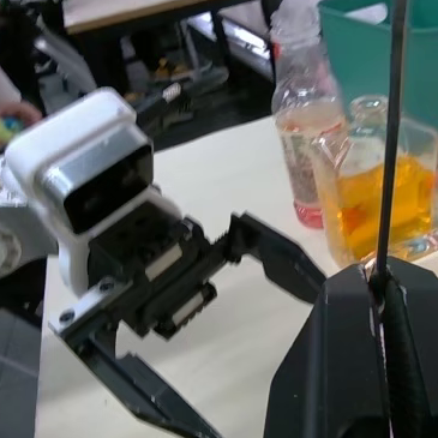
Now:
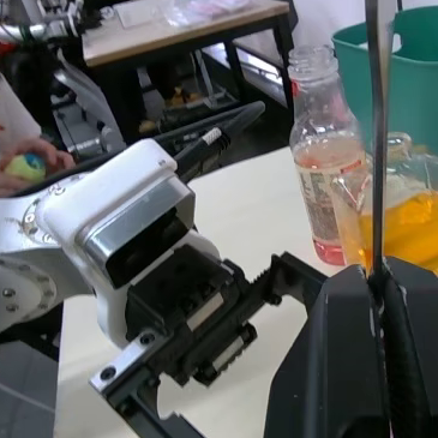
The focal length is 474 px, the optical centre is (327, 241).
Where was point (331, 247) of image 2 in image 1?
[311, 211]
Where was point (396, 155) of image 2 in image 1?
[374, 117]
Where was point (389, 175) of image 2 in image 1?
[366, 137]
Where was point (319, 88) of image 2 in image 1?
[300, 51]
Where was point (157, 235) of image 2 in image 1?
moved
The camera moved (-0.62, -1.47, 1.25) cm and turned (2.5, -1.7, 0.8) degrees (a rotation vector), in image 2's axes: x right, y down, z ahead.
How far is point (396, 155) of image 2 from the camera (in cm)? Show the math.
Same point in image 1: (374, 117)
Lens distortion: small
With the camera's turn undone = (374, 117) rotated by (-2.5, 1.7, -0.8) degrees = (386, 138)
Shift in y = 138 - 155 = -17 px
Pixels from centre = 138 - 241 = -103 px
Depth = (focal length * move down - pixels from centre * move ahead) / shift = (474 * (-1.47) - (-103) * 1.25) / (-17) = (-696.78 - (-128.75)) / (-17) = -568.03 / (-17) = 33.4 cm
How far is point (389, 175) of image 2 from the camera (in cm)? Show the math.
Same point in image 1: (366, 137)
Lens distortion: small
With the camera's turn undone = (366, 137) rotated by (-2.5, 1.7, -0.8) degrees = (378, 158)
Shift in y = 158 - 175 = -17 px
Pixels from centre = 158 - 241 = -83 px
Depth = (focal length * move down - pixels from centre * move ahead) / shift = (474 * (-1.47) - (-83) * 1.25) / (-17) = (-696.78 - (-103.75)) / (-17) = -593.03 / (-17) = 34.9 cm
